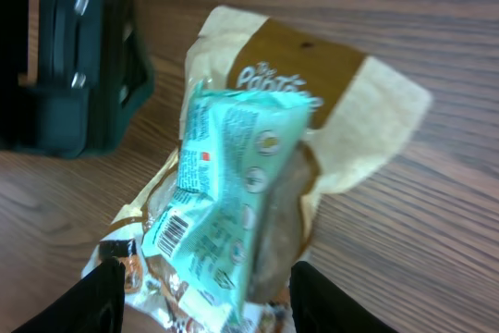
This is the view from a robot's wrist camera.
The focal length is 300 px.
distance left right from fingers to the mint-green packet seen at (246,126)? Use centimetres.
Right: 1.6 centimeters.
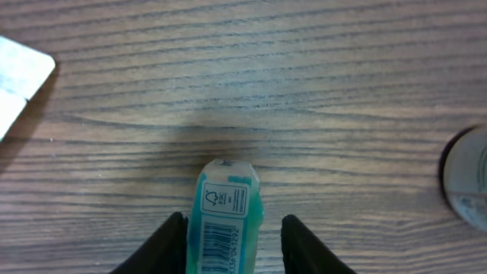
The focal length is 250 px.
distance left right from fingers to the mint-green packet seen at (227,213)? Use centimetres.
Left: 0.5 centimeters.
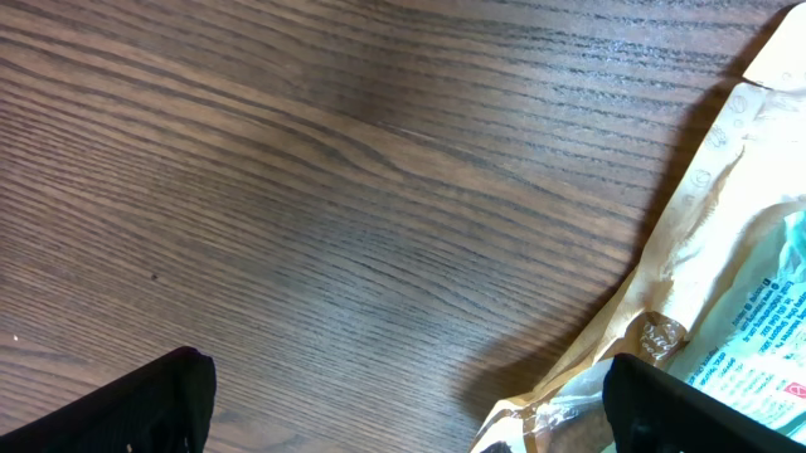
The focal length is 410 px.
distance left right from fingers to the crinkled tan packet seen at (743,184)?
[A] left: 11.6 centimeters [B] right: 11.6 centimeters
[B] right: 11.6 centimeters
